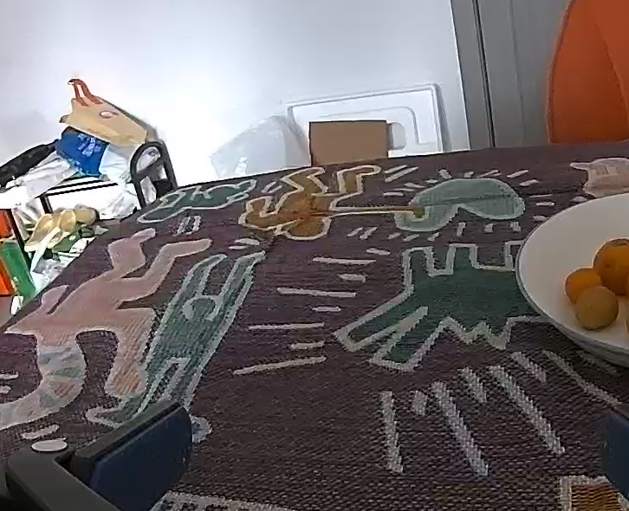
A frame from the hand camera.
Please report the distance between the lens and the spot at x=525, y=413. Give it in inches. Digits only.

12.6

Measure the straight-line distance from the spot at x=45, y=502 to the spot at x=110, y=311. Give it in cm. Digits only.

47.3

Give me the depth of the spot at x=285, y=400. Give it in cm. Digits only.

38.4

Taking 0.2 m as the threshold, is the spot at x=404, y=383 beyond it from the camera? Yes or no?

yes

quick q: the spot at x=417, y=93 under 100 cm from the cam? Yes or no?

no

